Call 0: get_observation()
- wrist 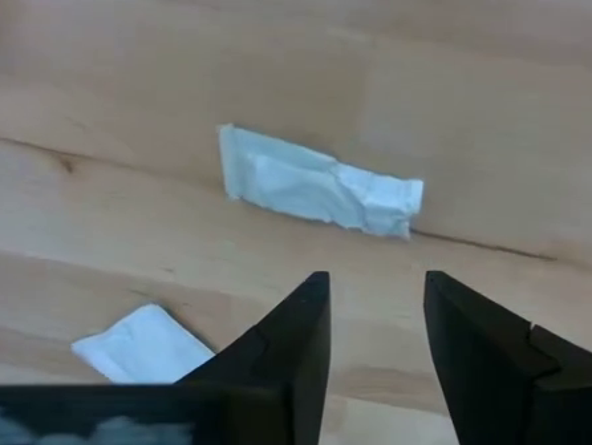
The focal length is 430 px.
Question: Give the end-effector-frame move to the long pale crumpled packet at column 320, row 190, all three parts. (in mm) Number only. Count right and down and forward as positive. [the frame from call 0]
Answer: -17, -22, 18

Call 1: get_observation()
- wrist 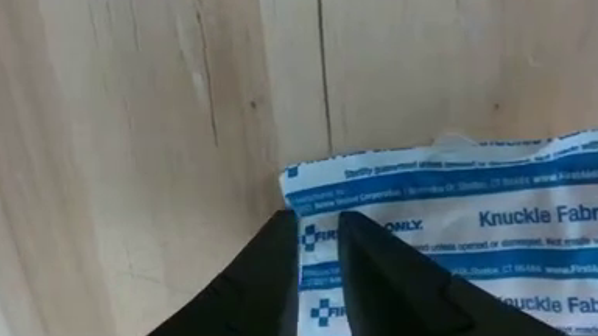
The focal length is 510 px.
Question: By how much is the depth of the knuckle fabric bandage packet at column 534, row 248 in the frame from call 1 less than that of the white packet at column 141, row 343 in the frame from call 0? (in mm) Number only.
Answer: 73

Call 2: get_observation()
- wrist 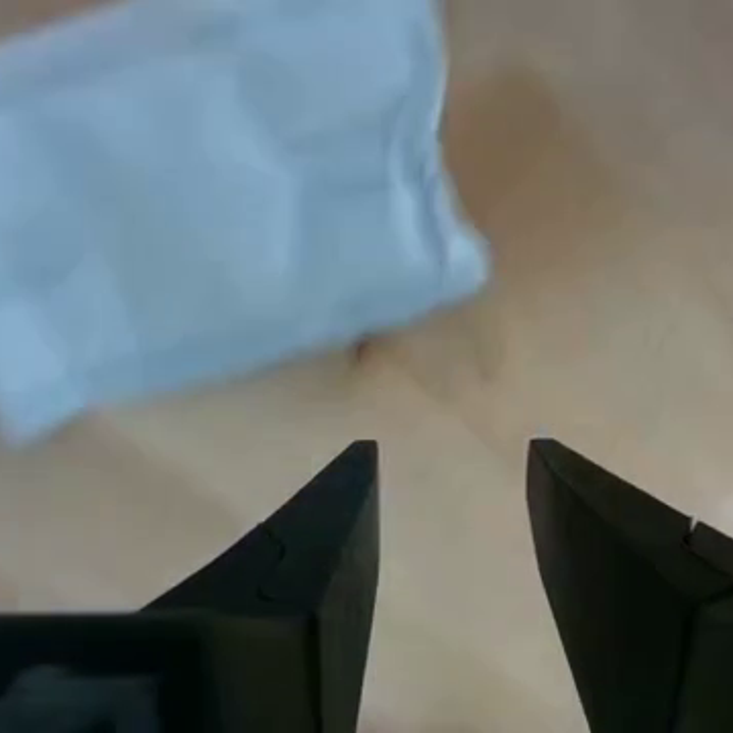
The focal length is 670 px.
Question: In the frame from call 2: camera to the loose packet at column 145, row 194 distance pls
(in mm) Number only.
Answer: 98

